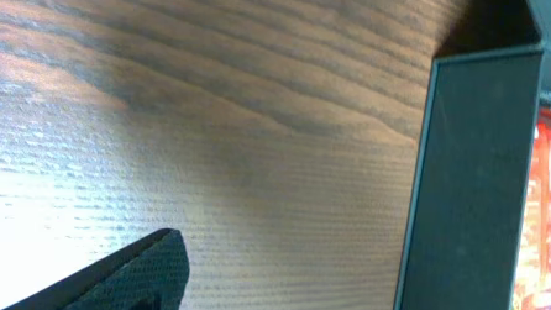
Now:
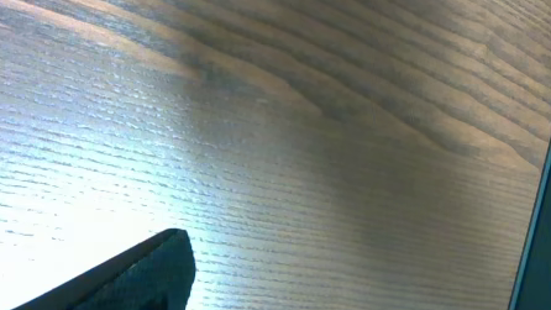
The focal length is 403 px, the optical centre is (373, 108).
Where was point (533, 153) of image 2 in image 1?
[406, 124]
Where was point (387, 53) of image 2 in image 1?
[209, 28]
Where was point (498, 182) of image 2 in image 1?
[369, 159]
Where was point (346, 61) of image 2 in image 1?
[154, 41]
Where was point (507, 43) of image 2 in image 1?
[362, 6]
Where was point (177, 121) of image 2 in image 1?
out of view
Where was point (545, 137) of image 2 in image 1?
[418, 105]
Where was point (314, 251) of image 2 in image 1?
hidden
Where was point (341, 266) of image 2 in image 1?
hidden
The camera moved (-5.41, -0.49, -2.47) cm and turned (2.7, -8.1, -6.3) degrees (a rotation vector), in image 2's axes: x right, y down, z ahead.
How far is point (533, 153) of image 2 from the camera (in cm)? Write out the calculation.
In image 1: (406, 124)
Lens distortion: small
With the camera's turn undone = (406, 124) rotated by (-2.7, 8.1, 6.3) degrees = (461, 150)
Disparity in x = 461 - 533 = -72 px
Pixels from centre = 461 - 373 = 88 px
Depth = (focal length * move right - pixels from centre * move ahead) / disparity = (403 * (-5.41) - 88 * (-2.47)) / (-72) = (-2180.23 - (-217.36)) / (-72) = -1962.87 / (-72) = 27.3 cm
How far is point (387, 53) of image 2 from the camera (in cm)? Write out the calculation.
In image 1: (209, 28)
Lens distortion: small
With the camera's turn undone = (209, 28) rotated by (-2.7, 8.1, 6.3) degrees = (281, 37)
Disparity in x = 281 - 387 = -106 px
Pixels from centre = 281 - 373 = -92 px
Depth = (focal length * move right - pixels from centre * move ahead) / disparity = (403 * (-5.41) - (-92) * (-2.47)) / (-106) = (-2180.23 - 227.24) / (-106) = -2407.47 / (-106) = 22.7 cm
